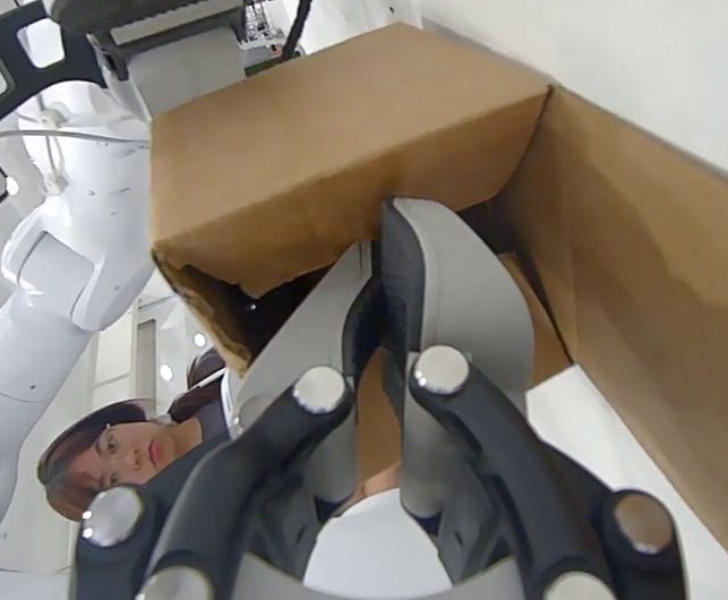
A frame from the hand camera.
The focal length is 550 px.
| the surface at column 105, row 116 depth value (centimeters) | 30.8 |
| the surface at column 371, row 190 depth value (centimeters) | 11.6 |
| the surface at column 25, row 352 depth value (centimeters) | 51.9 |
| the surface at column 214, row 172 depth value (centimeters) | 12.0 |
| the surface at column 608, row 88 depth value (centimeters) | 7.7 |
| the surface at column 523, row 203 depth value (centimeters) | 13.1 |
